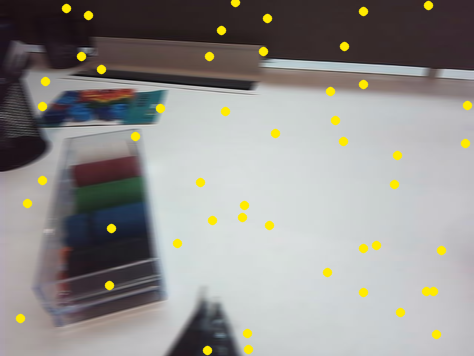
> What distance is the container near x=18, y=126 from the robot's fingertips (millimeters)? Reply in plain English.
From the end effector fingertips to the container near x=18, y=126 it is 396 mm.
